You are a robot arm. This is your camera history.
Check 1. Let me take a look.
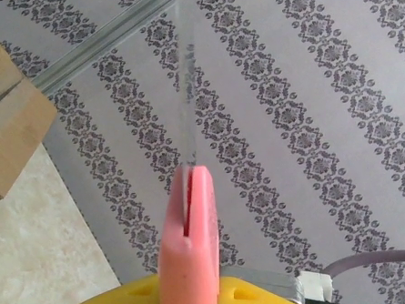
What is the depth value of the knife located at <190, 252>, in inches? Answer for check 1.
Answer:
2.2
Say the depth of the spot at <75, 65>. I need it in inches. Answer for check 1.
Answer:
31.6
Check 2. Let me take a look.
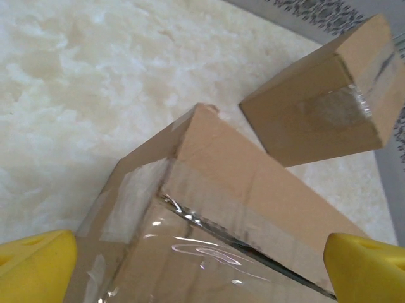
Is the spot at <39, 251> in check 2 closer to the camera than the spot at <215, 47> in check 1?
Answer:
yes
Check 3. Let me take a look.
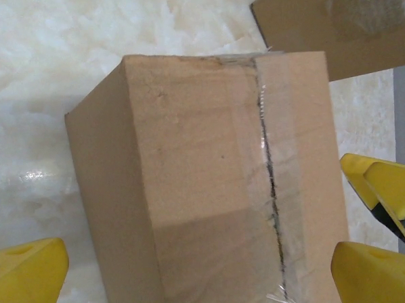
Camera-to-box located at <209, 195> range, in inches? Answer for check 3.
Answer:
4.7
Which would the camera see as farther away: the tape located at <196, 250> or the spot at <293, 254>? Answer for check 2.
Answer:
spot at <293, 254>
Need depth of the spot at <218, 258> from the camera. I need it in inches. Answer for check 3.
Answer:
4.8
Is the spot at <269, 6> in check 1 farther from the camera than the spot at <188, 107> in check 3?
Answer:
yes
